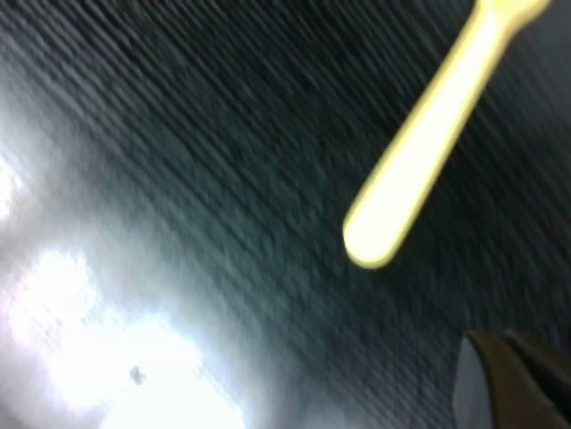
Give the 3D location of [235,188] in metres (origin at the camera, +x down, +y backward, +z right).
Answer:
(-0.017, -0.240, -0.022)

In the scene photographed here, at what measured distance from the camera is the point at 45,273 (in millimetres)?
254

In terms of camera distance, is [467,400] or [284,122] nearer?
[467,400]

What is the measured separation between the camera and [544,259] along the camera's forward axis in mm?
240

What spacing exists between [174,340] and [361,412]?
0.097m

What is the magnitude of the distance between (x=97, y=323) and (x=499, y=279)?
0.187m

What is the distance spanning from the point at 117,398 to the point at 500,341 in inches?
8.38

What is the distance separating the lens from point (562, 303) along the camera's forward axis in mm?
244

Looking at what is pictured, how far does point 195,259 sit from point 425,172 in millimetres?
109

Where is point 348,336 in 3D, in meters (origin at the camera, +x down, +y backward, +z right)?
(0.052, -0.255, 0.030)

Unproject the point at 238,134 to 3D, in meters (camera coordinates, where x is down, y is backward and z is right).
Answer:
(-0.040, -0.235, -0.020)

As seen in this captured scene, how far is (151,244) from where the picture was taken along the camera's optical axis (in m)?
0.248

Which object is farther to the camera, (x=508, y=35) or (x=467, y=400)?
(x=508, y=35)

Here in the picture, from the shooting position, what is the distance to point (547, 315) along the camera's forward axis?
0.807 feet

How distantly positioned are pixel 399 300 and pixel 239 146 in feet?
0.331

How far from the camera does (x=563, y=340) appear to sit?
0.815 ft

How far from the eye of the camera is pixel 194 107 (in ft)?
0.767

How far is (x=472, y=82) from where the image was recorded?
0.225 meters

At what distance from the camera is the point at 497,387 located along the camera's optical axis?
91 millimetres

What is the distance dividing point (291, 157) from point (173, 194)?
55mm

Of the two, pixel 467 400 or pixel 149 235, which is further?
pixel 149 235
